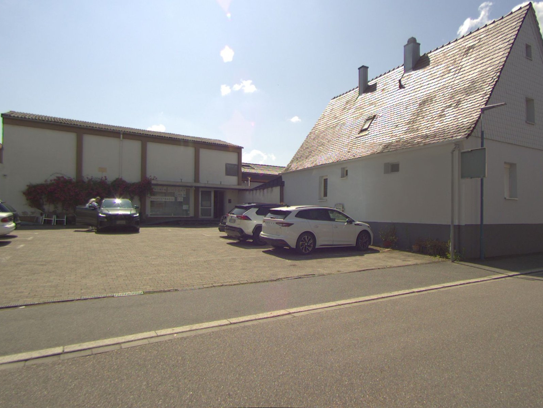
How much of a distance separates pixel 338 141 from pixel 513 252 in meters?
9.33

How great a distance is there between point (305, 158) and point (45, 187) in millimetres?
15582

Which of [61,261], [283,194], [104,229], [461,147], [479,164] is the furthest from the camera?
[283,194]

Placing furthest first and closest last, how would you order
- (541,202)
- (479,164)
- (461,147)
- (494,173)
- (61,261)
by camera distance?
(541,202), (494,173), (461,147), (479,164), (61,261)

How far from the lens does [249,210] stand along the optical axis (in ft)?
43.7

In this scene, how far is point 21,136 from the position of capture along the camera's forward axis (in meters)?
19.8

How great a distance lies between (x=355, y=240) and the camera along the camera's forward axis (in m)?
12.7

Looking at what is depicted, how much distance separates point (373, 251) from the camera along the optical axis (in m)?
11.8

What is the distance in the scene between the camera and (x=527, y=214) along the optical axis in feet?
43.0

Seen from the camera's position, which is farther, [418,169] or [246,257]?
[418,169]

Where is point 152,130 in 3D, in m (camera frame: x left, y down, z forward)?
(9.66, -5.72, 27.11)

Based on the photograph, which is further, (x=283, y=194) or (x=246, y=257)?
(x=283, y=194)

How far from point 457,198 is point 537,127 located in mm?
5904

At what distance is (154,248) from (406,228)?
368 inches

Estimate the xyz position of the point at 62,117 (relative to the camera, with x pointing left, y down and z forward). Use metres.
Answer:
(15.94, -6.36, 25.43)

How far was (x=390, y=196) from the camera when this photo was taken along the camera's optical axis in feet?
44.9

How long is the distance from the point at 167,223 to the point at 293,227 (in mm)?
12271

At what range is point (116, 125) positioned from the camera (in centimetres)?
2627

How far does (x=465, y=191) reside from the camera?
11195mm

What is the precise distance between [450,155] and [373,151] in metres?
3.54

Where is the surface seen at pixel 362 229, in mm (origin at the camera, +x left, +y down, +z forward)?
(-3521, 940, 12926)

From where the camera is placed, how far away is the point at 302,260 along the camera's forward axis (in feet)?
32.9

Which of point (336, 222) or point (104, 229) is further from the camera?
point (104, 229)
